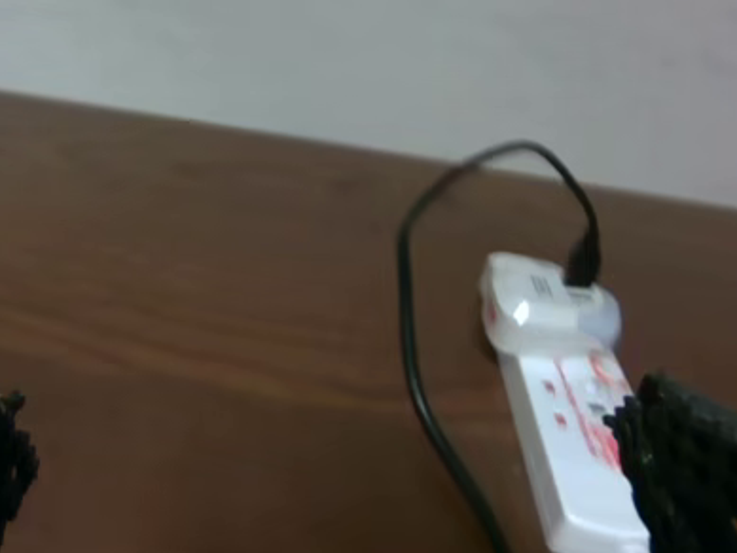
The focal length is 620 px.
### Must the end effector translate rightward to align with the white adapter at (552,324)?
yes

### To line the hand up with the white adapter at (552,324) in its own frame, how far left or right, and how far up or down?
right 13.0 centimeters, down 11.7 centimeters

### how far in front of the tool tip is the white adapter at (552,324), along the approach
20.3 centimeters

